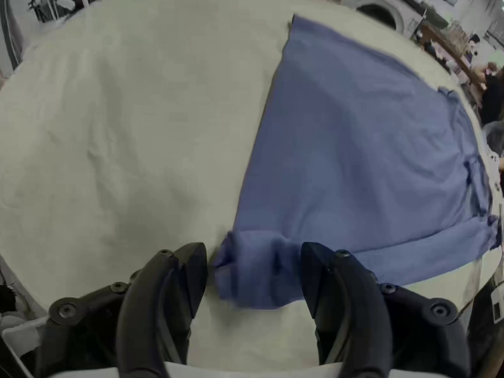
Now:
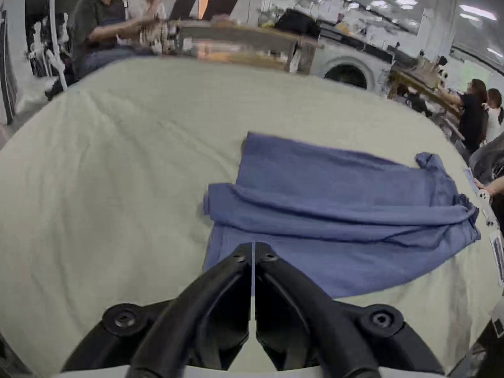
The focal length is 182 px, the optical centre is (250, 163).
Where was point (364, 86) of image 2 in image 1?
[393, 26]
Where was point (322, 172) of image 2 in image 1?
[359, 57]
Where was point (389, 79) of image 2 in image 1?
[418, 30]
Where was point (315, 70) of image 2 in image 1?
[345, 2]
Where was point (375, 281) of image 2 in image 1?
[412, 148]
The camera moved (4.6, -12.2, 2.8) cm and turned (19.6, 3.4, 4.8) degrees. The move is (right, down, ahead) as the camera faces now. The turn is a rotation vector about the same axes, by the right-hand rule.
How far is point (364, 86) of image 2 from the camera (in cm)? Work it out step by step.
In image 1: (393, 26)
Lens distortion: too large to triangulate
Depth by eye ≈ 110.0 cm
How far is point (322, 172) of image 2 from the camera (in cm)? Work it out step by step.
In image 1: (359, 57)
Lens distortion: too large to triangulate
Depth by eye ≈ 29.0 cm
